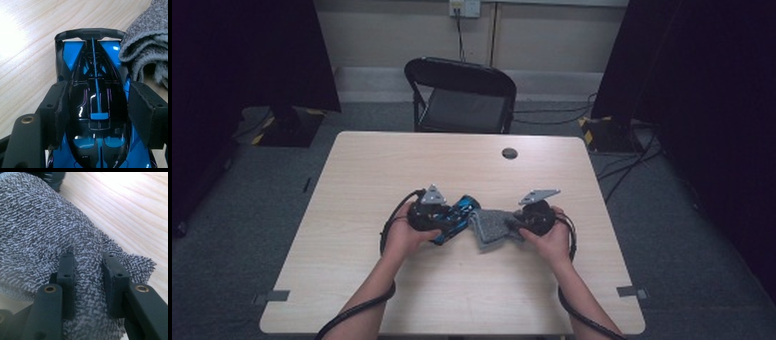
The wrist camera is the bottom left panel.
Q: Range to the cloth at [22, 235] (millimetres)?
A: I'd estimate 88 millimetres.
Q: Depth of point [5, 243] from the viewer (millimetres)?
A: 86 millimetres or so.
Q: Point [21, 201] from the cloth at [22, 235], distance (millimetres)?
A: Around 21 millimetres.
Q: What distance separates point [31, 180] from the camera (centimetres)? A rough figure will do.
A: 10 centimetres from the camera.
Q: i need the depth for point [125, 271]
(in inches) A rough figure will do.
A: About 3 inches.
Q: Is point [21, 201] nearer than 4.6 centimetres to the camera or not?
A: No
